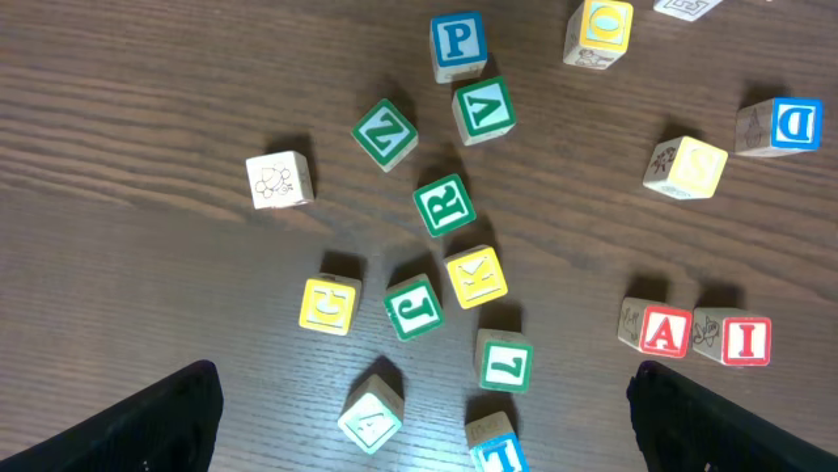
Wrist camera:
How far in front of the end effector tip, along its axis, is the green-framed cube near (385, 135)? approx. 18cm
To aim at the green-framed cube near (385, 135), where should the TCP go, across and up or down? 2cm left; 1cm up
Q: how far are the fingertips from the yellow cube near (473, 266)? approx. 16cm
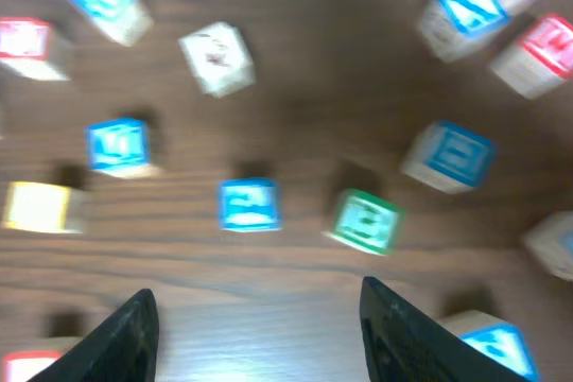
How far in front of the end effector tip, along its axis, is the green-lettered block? approx. 10cm
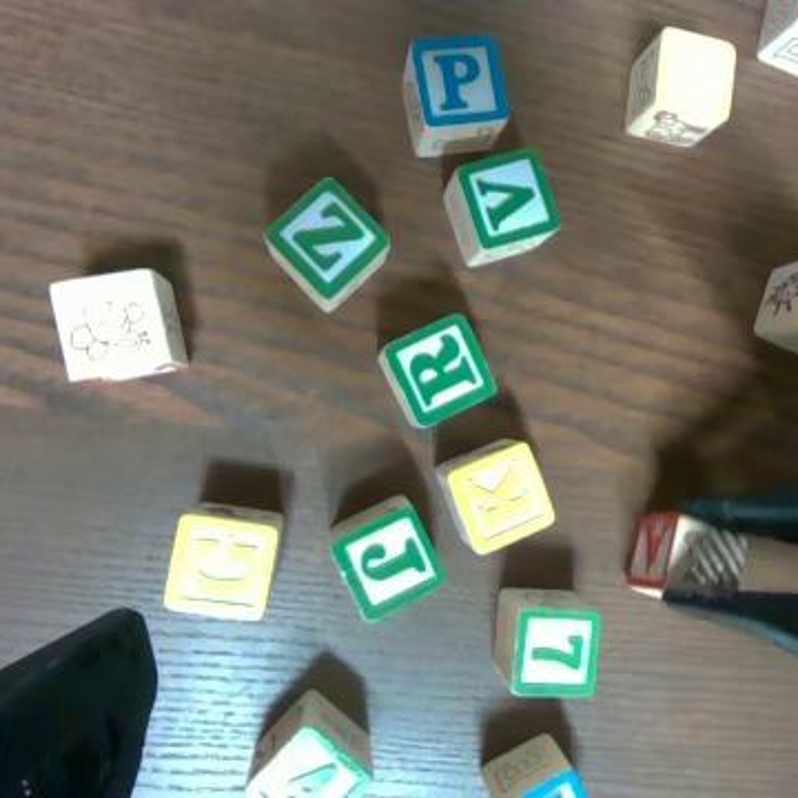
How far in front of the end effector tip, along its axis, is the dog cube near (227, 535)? approx. 11cm
